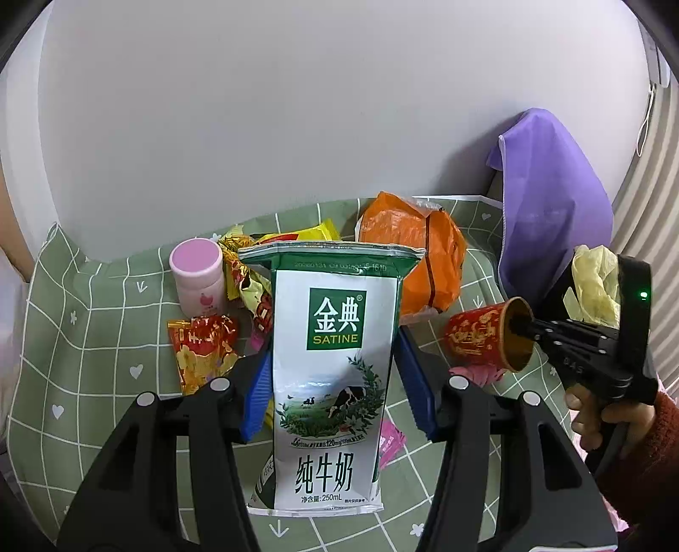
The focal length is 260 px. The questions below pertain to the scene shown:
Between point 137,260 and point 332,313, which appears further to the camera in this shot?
point 137,260

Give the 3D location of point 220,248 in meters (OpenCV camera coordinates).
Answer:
(-0.106, -0.022, 0.219)

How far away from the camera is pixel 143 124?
0.519ft

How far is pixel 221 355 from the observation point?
0.196 m

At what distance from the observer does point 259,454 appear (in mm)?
159

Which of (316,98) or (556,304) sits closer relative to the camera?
(316,98)

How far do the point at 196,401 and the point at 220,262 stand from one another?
0.161 metres

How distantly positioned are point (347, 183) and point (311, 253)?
21.6 cm

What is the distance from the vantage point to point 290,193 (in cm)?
27.7

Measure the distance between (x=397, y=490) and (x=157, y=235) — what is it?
0.349 m

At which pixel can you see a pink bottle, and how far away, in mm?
[197,276], 194 mm

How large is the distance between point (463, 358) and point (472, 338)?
31 millimetres

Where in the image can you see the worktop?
(85, 340)

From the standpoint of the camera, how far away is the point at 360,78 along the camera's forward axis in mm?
205

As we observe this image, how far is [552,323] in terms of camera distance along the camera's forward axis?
0.194m

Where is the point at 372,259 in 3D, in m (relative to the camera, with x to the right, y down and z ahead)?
(0.014, -0.005, 0.106)

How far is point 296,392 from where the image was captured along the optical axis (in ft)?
0.332

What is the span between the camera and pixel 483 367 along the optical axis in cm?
22.7

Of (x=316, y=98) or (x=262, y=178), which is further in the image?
(x=262, y=178)

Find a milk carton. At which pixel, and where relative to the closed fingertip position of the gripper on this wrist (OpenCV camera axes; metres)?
(333,374), offset (-0.001, 0.009, -0.025)
